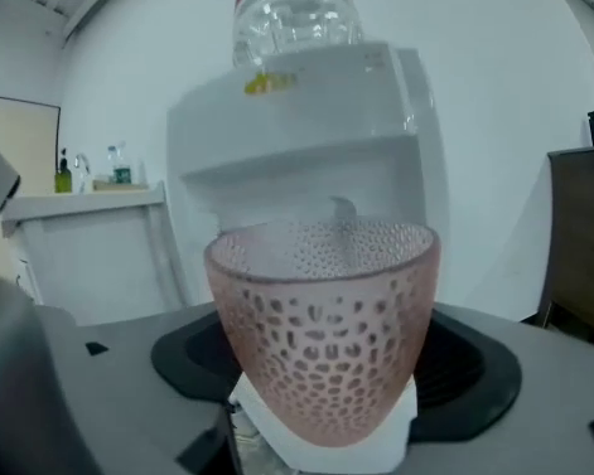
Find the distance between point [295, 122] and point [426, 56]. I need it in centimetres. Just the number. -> 55.7
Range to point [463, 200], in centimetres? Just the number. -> 38.6
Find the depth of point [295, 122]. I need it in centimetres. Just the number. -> 14.8
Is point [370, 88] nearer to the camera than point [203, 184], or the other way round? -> point [370, 88]
